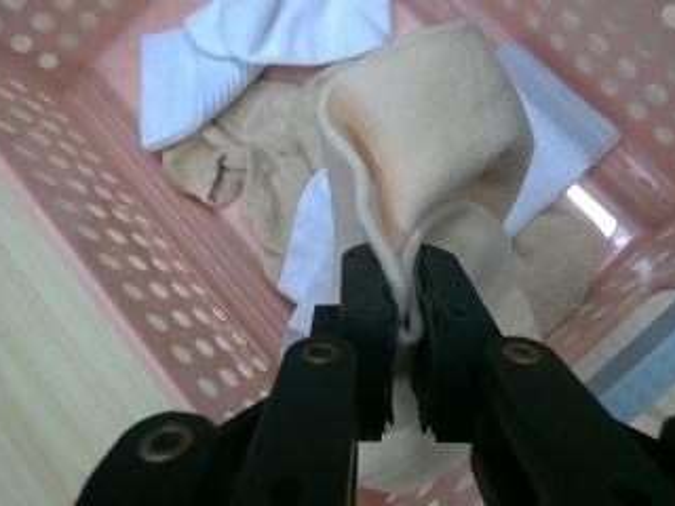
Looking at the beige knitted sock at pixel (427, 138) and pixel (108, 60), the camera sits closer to the beige knitted sock at pixel (427, 138).
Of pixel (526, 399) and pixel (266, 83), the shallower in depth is pixel (526, 399).
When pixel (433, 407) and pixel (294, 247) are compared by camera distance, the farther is pixel (294, 247).
